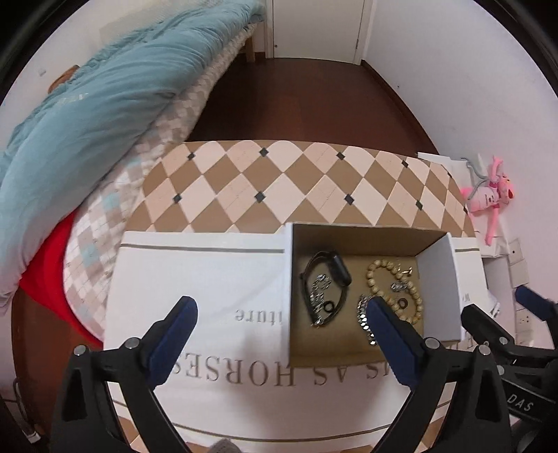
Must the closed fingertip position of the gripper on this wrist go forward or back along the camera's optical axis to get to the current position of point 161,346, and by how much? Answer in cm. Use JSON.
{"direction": "back", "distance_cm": 6.3}

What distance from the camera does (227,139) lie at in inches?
38.50

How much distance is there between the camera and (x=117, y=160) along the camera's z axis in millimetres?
272

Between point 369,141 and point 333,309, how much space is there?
3.498 feet

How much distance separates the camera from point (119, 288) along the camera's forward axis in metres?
0.221

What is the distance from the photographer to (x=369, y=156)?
0.315 metres

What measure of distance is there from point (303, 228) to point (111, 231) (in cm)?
28.1

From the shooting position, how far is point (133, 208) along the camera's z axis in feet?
0.892

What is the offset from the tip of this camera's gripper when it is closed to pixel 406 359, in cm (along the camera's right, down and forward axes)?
(5.0, 1.4, -6.6)

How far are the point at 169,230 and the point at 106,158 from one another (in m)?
0.178

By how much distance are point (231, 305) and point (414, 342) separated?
0.190 m

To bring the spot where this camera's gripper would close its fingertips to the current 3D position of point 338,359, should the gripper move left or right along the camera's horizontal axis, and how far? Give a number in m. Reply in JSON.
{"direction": "right", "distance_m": 0.054}

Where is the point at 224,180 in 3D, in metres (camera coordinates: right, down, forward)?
(-0.081, -0.080, 0.290)

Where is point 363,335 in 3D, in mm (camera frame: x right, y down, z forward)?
(91, 109, 205)

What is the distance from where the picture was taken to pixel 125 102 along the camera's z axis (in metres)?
0.228

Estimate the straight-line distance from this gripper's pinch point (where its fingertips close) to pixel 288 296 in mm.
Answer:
29

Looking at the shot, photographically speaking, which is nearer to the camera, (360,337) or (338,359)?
(338,359)

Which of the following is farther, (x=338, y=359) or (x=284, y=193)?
(x=284, y=193)

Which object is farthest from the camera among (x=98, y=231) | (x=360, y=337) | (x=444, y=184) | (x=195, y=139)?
(x=195, y=139)

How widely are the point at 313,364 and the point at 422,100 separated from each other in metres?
1.443

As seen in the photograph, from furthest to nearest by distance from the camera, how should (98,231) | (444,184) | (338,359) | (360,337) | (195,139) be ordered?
(195,139) → (444,184) → (98,231) → (360,337) → (338,359)

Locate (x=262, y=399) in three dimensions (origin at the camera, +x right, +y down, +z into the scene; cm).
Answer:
(-2.0, 17.1, 17.7)

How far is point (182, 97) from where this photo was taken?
1.322ft

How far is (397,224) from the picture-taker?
10.42 inches

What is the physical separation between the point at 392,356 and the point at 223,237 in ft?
0.728

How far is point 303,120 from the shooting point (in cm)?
104.7

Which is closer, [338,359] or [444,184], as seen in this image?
[338,359]
